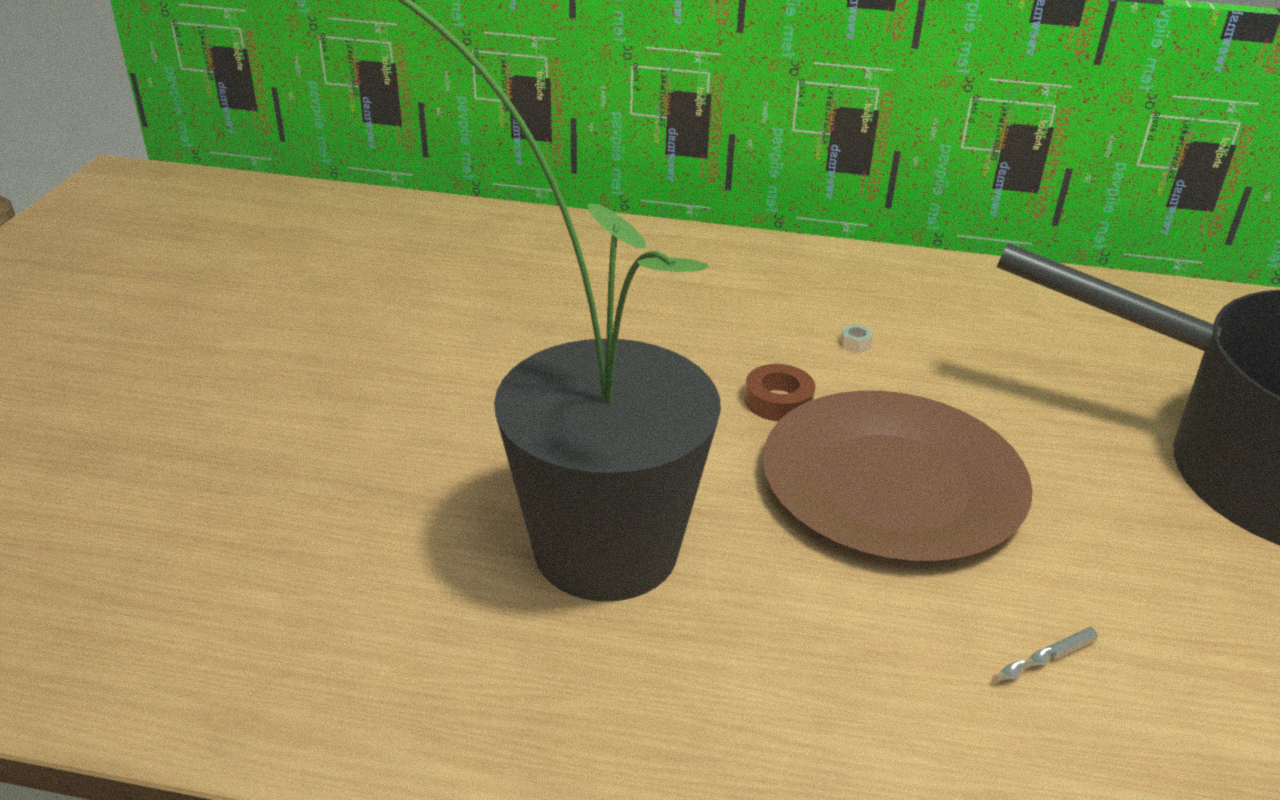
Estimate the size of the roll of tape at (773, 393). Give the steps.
Physical span ≈ 5.8 cm
Opposite edges: (745, 393), (814, 393)
Span in pixels = 814 - 745 = 69 px
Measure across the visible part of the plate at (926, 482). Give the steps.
Physical span ≈ 20.3 cm
Opposite edges: (766, 442), (1029, 508)
Span in pixels = √((1029 - 766)² + (508 - 442)²) = 271 px
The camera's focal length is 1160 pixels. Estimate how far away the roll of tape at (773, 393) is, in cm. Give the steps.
Depth = focal length × physical span / span in pixels = 1160 × 5.8 / 69 = 97.5 cm
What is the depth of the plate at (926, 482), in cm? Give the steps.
Depth = focal length × physical span / span in pixels = 1160 × 20.3 / 271 = 86.9 cm
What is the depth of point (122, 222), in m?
1.22
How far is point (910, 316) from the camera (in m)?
1.11
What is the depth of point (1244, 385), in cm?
83.7
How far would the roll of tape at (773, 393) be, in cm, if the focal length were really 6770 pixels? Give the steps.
Depth = focal length × physical span / span in pixels = 6770 × 5.8 / 69 = 569.1 cm
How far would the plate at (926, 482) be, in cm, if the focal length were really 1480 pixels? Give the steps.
Depth = focal length × physical span / span in pixels = 1480 × 20.3 / 271 = 110.9 cm
